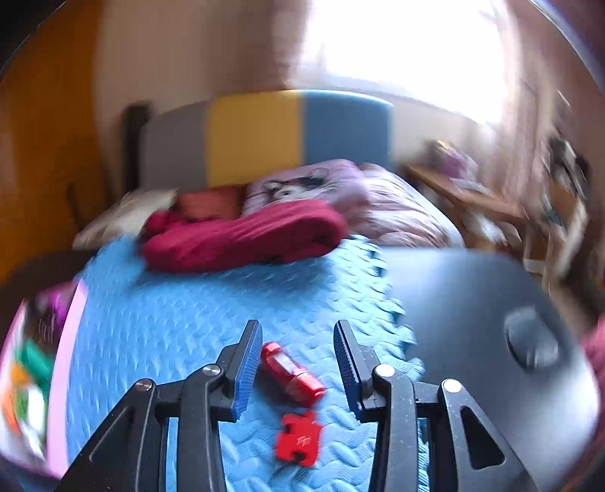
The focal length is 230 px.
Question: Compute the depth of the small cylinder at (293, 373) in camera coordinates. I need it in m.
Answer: approx. 0.177 m

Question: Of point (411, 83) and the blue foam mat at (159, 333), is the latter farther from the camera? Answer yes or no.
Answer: no

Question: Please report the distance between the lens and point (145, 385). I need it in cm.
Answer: approx. 6.2 cm

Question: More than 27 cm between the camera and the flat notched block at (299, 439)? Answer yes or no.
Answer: no

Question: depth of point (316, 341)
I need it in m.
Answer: approx. 0.234 m

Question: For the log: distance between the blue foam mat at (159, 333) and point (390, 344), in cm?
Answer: approx. 26.4 cm

